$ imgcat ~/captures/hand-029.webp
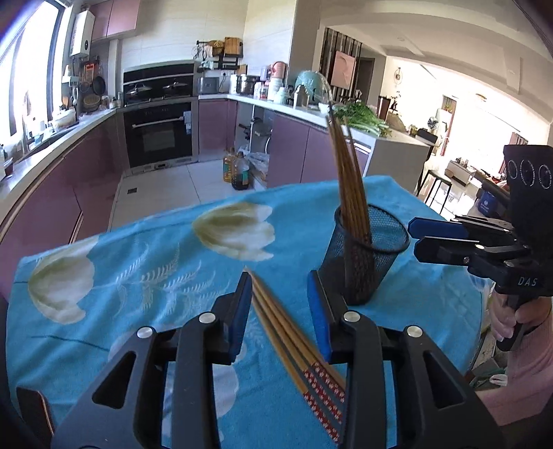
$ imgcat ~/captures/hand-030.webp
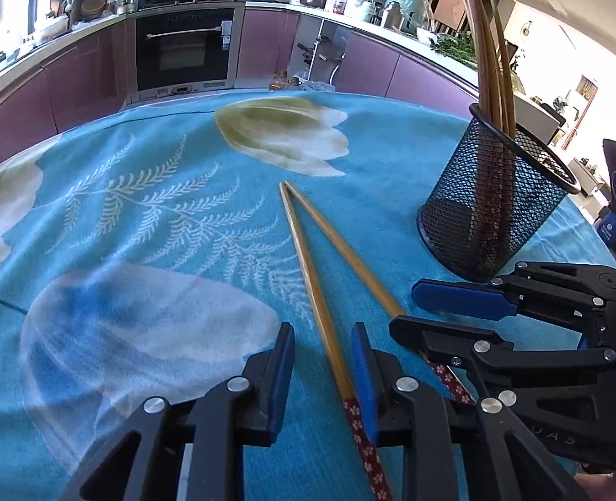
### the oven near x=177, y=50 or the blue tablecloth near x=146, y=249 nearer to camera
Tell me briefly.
Closer: the blue tablecloth

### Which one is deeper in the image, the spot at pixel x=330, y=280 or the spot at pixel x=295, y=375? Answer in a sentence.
The spot at pixel x=330, y=280 is more distant.

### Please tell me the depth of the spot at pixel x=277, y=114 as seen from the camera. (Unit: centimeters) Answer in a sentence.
I'd say 23.9 centimeters.

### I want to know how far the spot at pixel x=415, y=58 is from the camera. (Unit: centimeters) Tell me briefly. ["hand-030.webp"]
Close to 73.9 centimeters.

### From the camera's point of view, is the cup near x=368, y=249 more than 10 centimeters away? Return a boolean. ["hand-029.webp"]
True

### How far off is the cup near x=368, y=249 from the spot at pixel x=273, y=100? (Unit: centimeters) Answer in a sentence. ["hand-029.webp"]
They're about 168.3 centimeters apart.

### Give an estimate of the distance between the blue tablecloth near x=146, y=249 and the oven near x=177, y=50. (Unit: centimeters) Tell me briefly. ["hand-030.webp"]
About 223.9 centimeters apart.

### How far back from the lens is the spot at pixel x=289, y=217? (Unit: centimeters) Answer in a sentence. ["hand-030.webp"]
The spot at pixel x=289, y=217 sits about 17.2 centimeters away.

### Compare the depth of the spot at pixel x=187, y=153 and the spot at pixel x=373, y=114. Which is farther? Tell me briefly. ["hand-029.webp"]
Farther: the spot at pixel x=187, y=153

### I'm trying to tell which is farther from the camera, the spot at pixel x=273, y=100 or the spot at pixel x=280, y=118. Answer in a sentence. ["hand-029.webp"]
It's the spot at pixel x=273, y=100.

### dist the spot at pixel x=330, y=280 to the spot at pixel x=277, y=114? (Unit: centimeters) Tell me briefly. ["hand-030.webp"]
approx 17.2 centimeters

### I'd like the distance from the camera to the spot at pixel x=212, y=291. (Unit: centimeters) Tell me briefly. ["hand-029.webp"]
Estimated at 22.3 centimeters.

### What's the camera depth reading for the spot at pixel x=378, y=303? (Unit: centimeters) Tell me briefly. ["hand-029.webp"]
23.2 centimeters, roughly.

